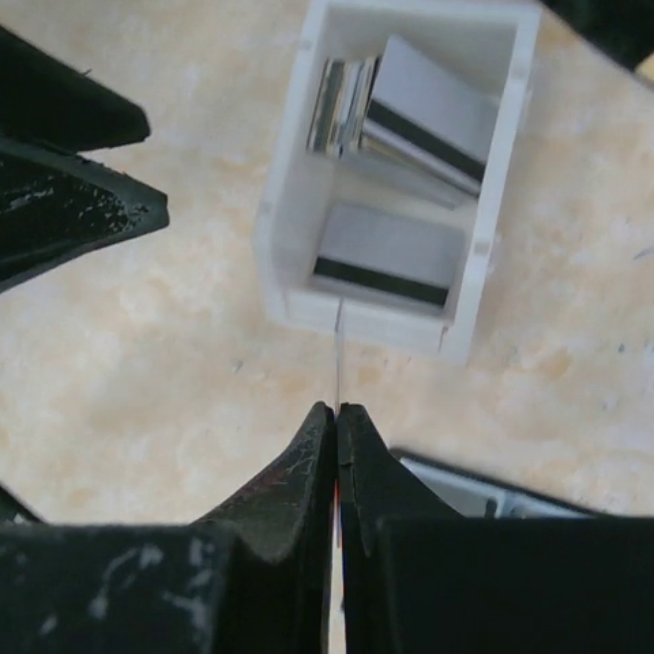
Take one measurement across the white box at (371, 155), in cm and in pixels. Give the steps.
Physical size ~ 11.7 cm
Edge pixels: (280, 135), (503, 186)
Size in the image = sqrt((503 - 280)**2 + (186 - 135)**2) = 229 px
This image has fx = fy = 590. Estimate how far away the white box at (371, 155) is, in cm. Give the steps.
Depth = focal length * physical size / size in the image = 590 * 11.7 / 229 = 30.1 cm
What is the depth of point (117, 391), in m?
0.40
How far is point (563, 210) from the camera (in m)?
0.35
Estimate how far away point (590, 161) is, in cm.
35.2
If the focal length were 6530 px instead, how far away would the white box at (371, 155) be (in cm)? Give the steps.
Depth = focal length * physical size / size in the image = 6530 * 11.7 / 229 = 333.6 cm
